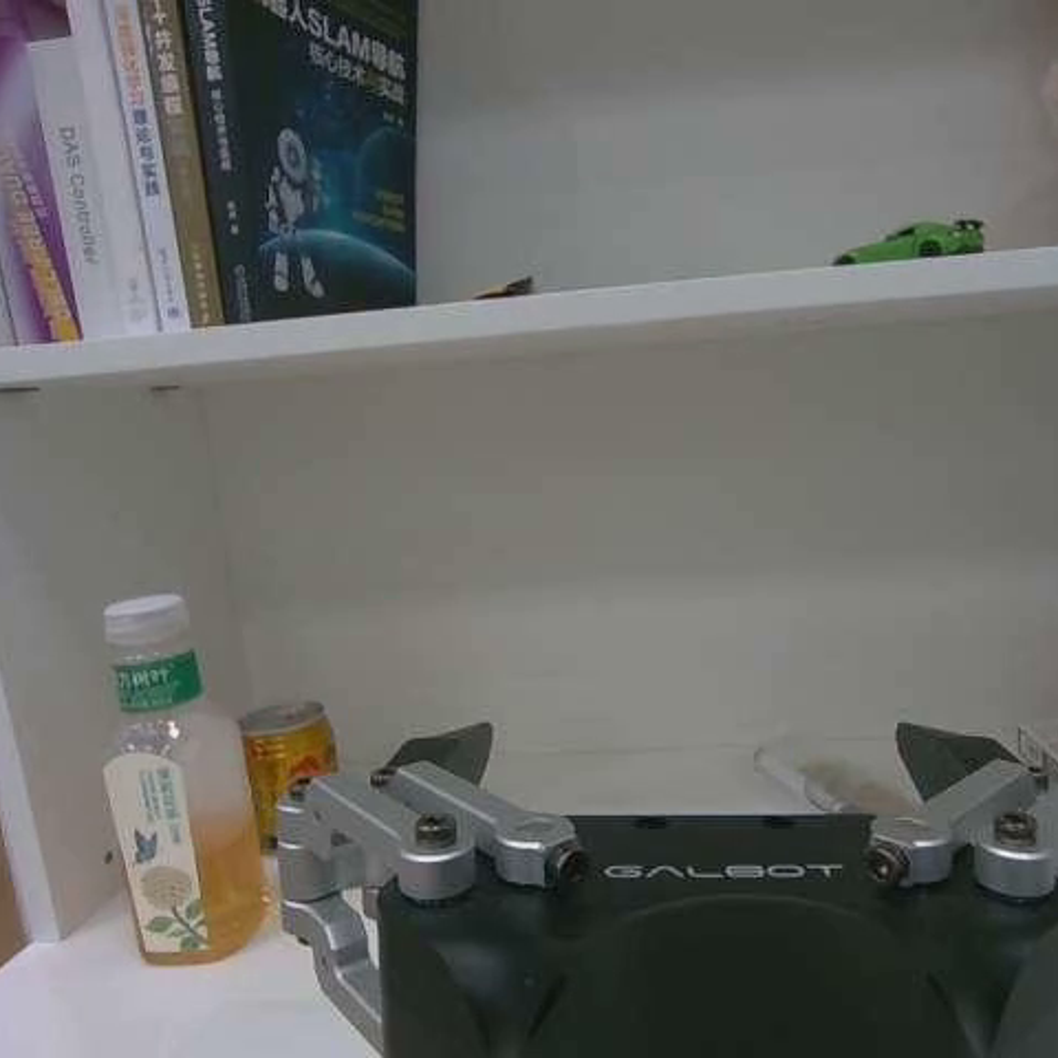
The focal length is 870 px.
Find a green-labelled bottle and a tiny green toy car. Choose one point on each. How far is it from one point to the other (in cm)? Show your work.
Green-labelled bottle: pixel (164, 772), depth ≈ 45.9 cm
Tiny green toy car: pixel (913, 239), depth ≈ 45.5 cm
Offset across the image ≈ 48.8 cm
Depth offset = 45.9 - 45.5 = 0.4 cm
Distance = √(offset across the image² + depth offset²) = √(48.8² + 0.4²) = 48.8 cm
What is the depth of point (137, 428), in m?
0.613
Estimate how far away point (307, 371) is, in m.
0.577
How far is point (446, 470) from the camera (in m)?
0.687
